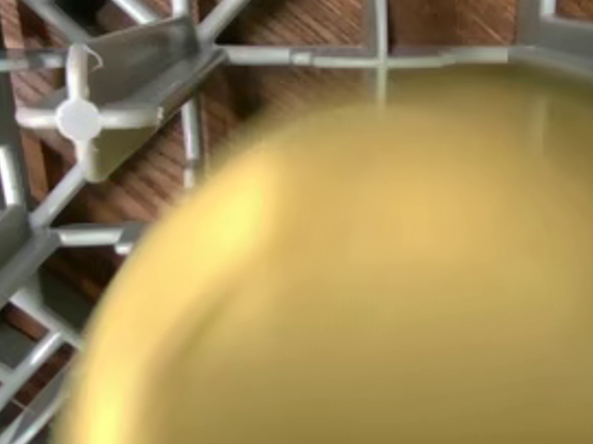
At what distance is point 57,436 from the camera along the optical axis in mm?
177

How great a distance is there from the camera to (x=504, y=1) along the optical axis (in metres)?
0.16

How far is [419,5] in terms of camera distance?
15.9cm

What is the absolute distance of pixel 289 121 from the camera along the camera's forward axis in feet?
0.54

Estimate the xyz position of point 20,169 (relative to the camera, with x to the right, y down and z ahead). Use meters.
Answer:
(-0.055, -0.010, 0.154)

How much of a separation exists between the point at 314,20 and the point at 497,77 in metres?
0.04

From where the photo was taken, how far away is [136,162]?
0.545 feet

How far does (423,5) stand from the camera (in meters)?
0.16

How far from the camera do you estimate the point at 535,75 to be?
0.14 meters

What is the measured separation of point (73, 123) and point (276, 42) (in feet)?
0.31

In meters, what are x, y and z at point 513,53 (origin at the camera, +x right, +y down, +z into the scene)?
(0.045, -0.035, 0.144)

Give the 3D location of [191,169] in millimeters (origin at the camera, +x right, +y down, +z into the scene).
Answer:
(-22, -11, 159)

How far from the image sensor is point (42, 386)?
0.568 feet

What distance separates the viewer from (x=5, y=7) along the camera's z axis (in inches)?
6.16

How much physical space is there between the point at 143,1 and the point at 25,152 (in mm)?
42

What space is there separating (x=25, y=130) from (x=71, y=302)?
0.04 m

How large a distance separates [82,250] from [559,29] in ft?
0.38

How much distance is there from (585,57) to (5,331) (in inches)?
5.43
